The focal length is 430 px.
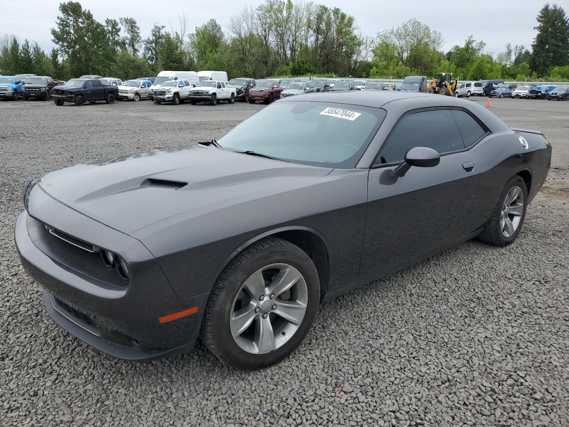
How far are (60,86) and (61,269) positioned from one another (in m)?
26.6

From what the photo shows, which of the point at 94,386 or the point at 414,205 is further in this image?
the point at 414,205

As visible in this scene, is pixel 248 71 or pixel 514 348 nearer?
pixel 514 348

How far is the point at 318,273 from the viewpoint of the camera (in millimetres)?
2711

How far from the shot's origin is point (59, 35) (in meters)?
66.2

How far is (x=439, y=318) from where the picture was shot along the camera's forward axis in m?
3.05

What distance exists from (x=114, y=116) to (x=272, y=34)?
63470mm

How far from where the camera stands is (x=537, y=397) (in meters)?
2.29

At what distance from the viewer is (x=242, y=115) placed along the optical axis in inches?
799

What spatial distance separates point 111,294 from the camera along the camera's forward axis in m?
1.97

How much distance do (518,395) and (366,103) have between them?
7.16 ft

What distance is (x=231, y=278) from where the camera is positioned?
2158 millimetres

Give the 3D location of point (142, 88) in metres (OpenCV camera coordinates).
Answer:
(-10.42, -9.16, 31.12)

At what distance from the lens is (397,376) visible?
2439 millimetres

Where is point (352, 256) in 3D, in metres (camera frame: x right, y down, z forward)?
(0.44, 0.28, 2.77)

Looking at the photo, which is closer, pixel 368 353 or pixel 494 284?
pixel 368 353

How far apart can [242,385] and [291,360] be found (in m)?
0.35

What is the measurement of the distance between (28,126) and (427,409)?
16.0 meters

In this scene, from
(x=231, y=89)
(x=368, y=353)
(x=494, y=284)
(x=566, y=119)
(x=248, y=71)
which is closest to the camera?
(x=368, y=353)

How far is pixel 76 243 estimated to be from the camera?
218 centimetres

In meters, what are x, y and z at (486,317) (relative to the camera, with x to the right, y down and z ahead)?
(1.46, 0.75, 3.07)

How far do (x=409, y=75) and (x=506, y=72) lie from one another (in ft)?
69.6

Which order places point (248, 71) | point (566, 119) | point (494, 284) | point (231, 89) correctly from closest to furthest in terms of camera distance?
point (494, 284)
point (566, 119)
point (231, 89)
point (248, 71)
